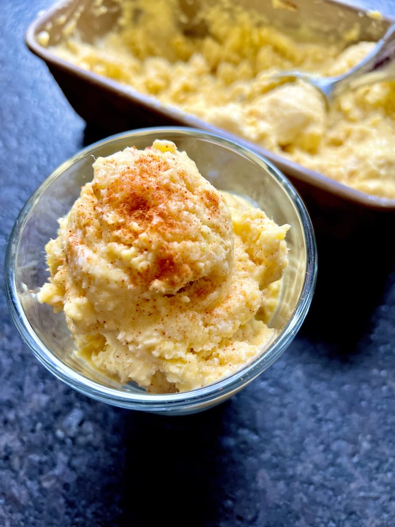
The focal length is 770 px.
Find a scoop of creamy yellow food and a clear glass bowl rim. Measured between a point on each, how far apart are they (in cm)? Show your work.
Scoop of creamy yellow food: pixel (164, 273), depth ≈ 21.1 cm
Clear glass bowl rim: pixel (177, 398), depth ≈ 20.9 cm
Gap across the image ≈ 3.4 cm
Depth gap = 21.1 - 20.9 = 0.2 cm
Distance = sqrt(gap across the image^2 + depth gap^2) = sqrt(3.4^2 + 0.2^2) = 3.4 cm
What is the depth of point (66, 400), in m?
0.274
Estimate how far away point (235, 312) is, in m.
0.220
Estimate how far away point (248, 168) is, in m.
0.256
